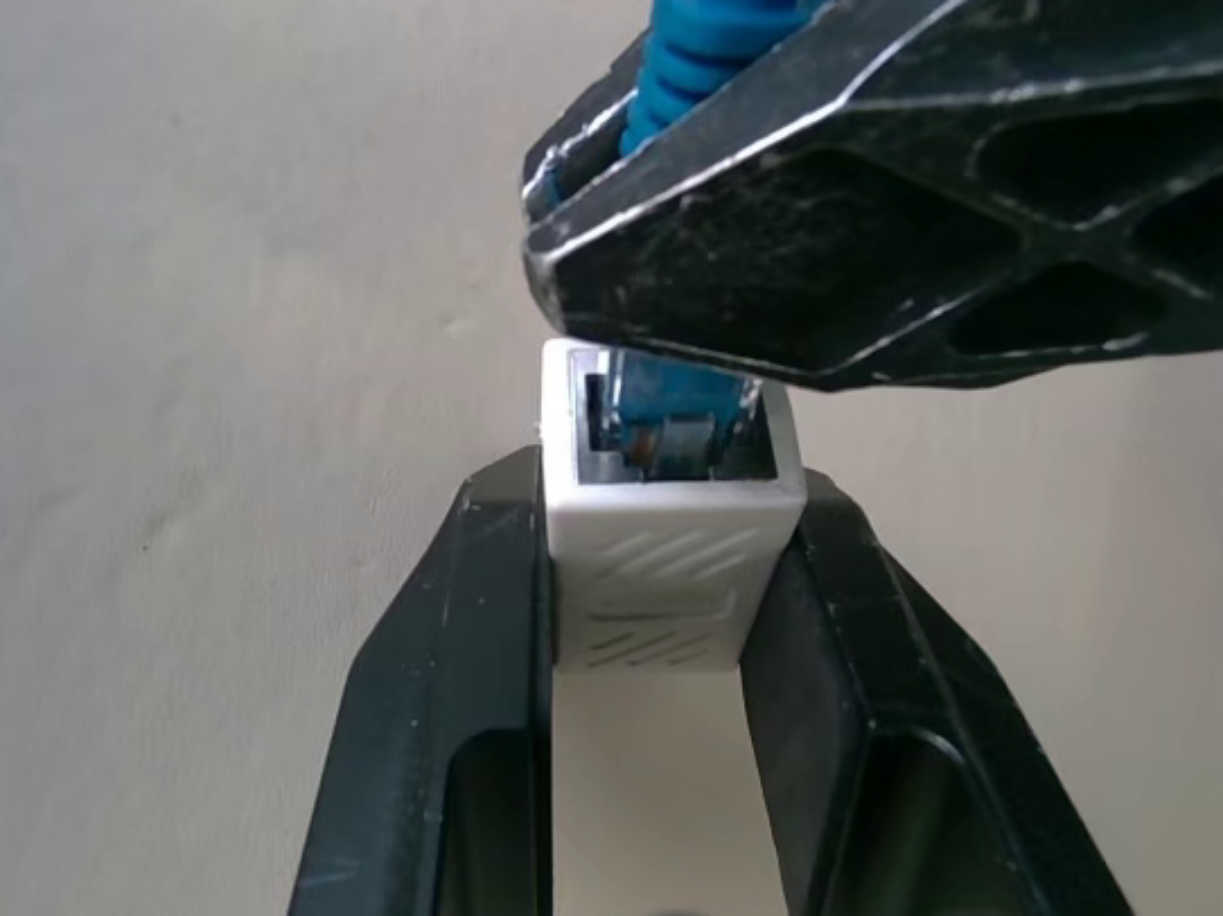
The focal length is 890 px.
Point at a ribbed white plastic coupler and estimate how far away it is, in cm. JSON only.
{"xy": [664, 553], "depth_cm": 7.4}
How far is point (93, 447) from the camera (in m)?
0.097
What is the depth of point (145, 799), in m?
0.092
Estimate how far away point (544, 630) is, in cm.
6.6
